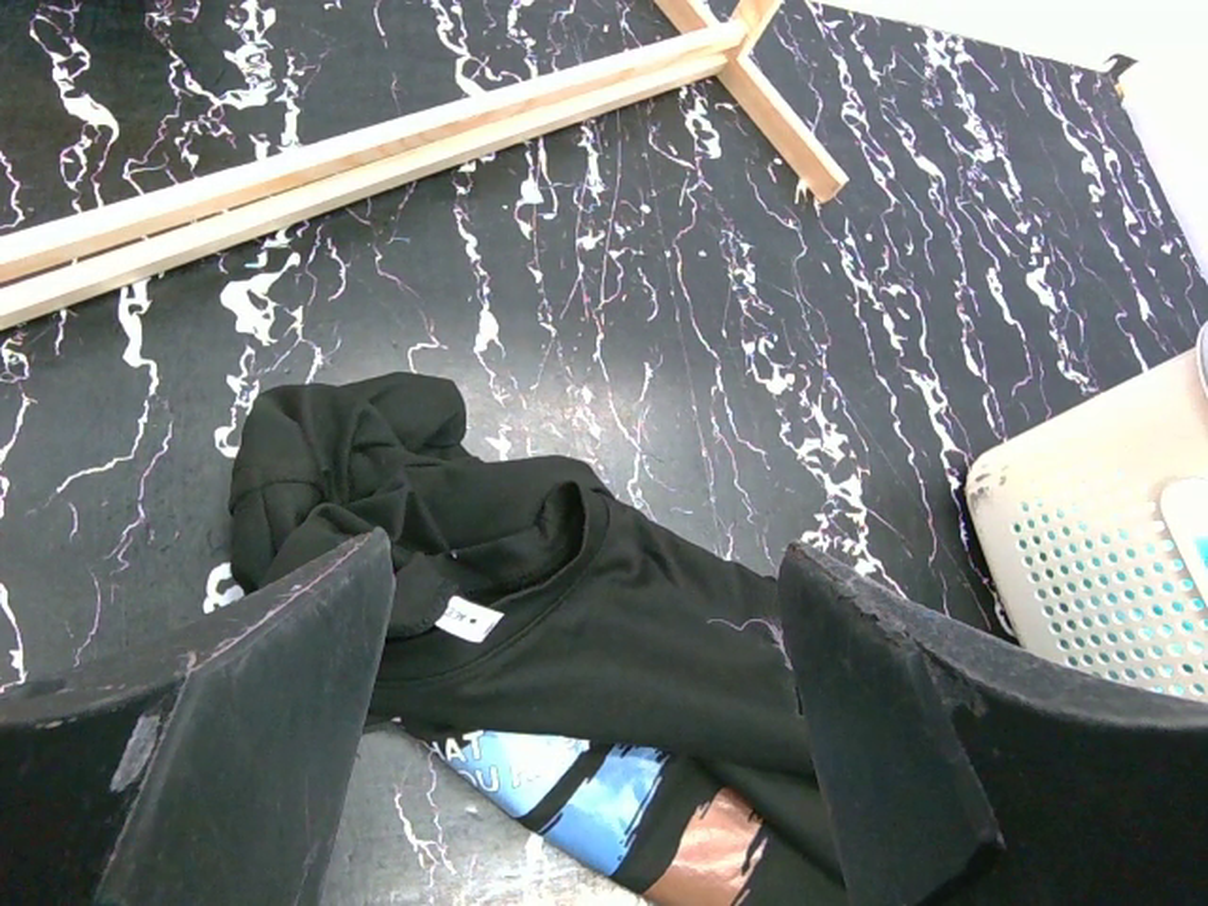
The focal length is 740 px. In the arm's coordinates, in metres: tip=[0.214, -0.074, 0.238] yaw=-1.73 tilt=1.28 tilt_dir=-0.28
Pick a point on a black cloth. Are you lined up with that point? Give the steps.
Black cloth: pixel (631, 640)
Going straight down, the gripper lands at: (442, 653)
Gap right in the image ≈ 0.084 m
Gap up in the image ≈ 0.011 m
Image right, in the arm's axes = (cos(yaw), sin(yaw)) = (cos(-1.73), sin(-1.73)) = (-0.159, -0.987)
Image up, in the arm's axes = (-sin(yaw), cos(yaw)) = (0.987, -0.159)
Move = gap right · image right + gap up · image up = 0.084 · (-0.159, -0.987) + 0.011 · (0.987, -0.159) = (-0.002, -0.085) m
Goal = tip + move = (0.214, -0.074) + (-0.002, -0.085) = (0.212, -0.159) m
Distance to move = √((-0.002)² + (-0.085)²) = 0.085 m
Lined up (within 0.02 m)? 0.085 ≥ 0.02, so no
